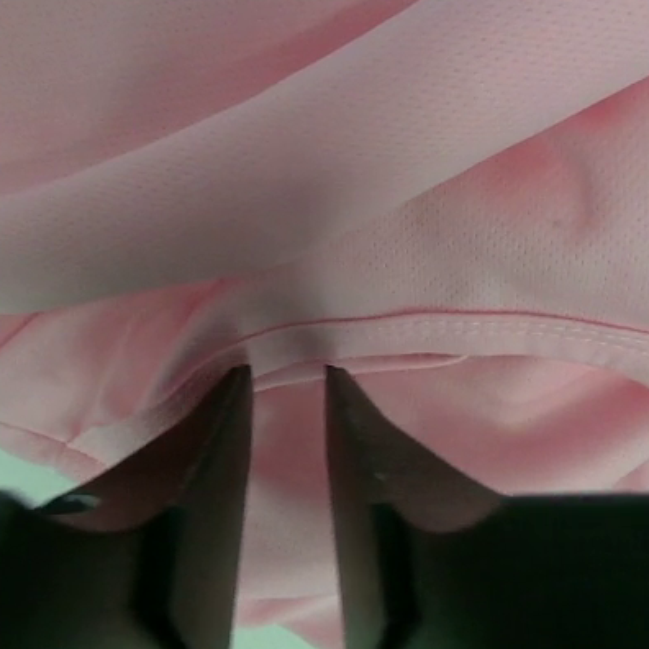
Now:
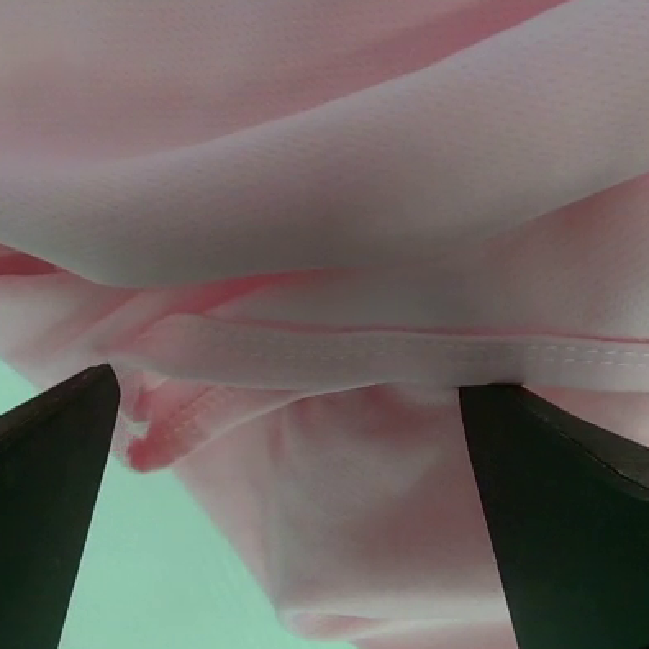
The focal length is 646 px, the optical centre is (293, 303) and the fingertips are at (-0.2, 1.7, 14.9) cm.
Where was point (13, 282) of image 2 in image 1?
out of view
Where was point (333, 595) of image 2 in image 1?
[250, 580]
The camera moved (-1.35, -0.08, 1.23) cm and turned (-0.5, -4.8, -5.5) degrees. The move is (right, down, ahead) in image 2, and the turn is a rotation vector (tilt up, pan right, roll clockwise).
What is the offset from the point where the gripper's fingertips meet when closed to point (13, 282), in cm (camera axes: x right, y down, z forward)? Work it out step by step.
Match in image 1: out of view, so can't triangulate
Estimated depth ≈ 16.2 cm
Right of the camera = (x − centre x) × depth ÷ focal length = (13 − 293) × 16.2 ÷ 646 = -7.0 cm
Down from the camera = (y − centre y) × depth ÷ focal length = (282 − 303) × 16.2 ÷ 646 = -0.5 cm
From the fingertips = (right, down, depth) − fingertips = (-7.0, -0.5, 16.2) − (-0.2, 1.7, 14.9) = (-6.8, -2.2, 1.3) cm
Is that point where the fingertips would close? no
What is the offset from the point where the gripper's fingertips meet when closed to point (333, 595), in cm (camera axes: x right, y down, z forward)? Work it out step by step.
Match in image 1: (250, 580)
Lens distortion: small
Corrected for the turn = (250, 580) rotated by (0.5, 4.8, 5.5) degrees = (278, 570)
Parallax in x = 278 − 333 = -55 px
Pixels from centre = 278 − 293 = -15 px
Depth = (focal length × move right − pixels from centre × move ahead) ÷ parallax = (646 × (-1.35) − (-15) × 1.23) ÷ (-55) = (-872.1 − (-18.45)) ÷ (-55) = -853.65 ÷ (-55) = 15.5 cm
Right of the camera = (x − centre x) × depth ÷ focal length = (333 − 293) × 15.5 ÷ 646 = 1.0 cm
Down from the camera = (y − centre y) × depth ÷ focal length = (595 − 303) × 15.5 ÷ 646 = 7.0 cm
From the fingertips = (right, down, depth) − fingertips = (1.0, 7.0, 15.5) − (-0.2, 1.7, 14.9) = (1.2, 5.3, 0.6) cm
Is that point where the fingertips would close? no
